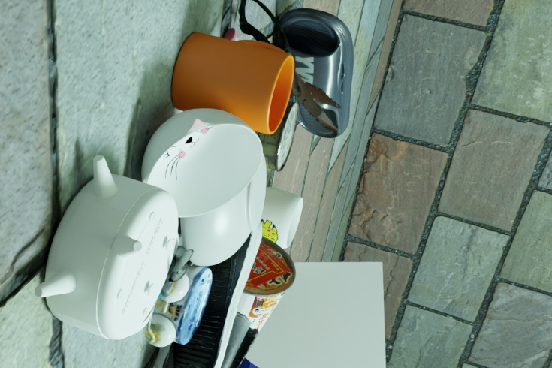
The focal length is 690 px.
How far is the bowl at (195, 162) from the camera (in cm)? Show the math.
Endpoints: (257, 134), (178, 215)
Real size: about 10.4 cm
Size in the image = sqrt((257 - 178)^2 + (215 - 134)^2) = 113 px
Depth = focal length * real size / size in the image = 690 * 10.4 / 113 = 63.5 cm
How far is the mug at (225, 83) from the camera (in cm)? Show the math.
Endpoints: (174, 62), (290, 95)
Real size: about 11.7 cm
Size in the image = sqrt((290 - 174)^2 + (95 - 62)^2) = 121 px
Depth = focal length * real size / size in the image = 690 * 11.7 / 121 = 66.7 cm
